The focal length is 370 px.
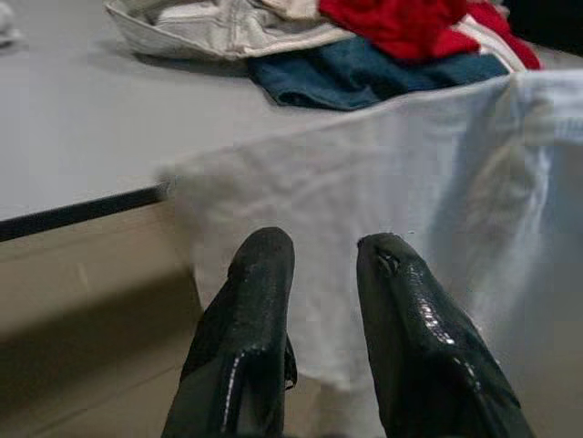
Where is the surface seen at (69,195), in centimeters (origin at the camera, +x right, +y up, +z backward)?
(-14.8, 1.6, -24.0)

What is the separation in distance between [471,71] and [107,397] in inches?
37.92

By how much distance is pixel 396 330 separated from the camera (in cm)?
6.5

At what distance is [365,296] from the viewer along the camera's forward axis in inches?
3.39

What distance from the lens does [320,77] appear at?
1.550 feet

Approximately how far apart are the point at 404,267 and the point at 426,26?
467 mm

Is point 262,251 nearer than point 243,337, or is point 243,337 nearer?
point 243,337

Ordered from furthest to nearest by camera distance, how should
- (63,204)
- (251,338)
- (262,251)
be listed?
(63,204), (262,251), (251,338)

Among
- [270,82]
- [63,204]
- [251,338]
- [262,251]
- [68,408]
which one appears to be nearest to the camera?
[251,338]

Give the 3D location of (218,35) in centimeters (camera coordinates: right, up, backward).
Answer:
(-9.8, 23.5, -46.6)

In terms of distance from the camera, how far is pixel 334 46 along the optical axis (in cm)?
47.4

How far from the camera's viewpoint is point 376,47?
0.468m

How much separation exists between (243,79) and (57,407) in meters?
0.841

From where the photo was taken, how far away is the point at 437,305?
0.213 feet

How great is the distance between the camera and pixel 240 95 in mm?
418

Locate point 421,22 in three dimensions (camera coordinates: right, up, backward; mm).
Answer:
(155, 242, -450)

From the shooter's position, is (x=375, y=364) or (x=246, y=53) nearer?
(x=375, y=364)

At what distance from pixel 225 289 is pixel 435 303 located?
0.039 m

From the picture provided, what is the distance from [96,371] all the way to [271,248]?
983 mm

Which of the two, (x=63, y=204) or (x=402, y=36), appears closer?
(x=63, y=204)

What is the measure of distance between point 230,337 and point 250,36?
1.591ft

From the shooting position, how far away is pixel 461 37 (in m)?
0.476

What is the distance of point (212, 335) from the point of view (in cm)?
6.2
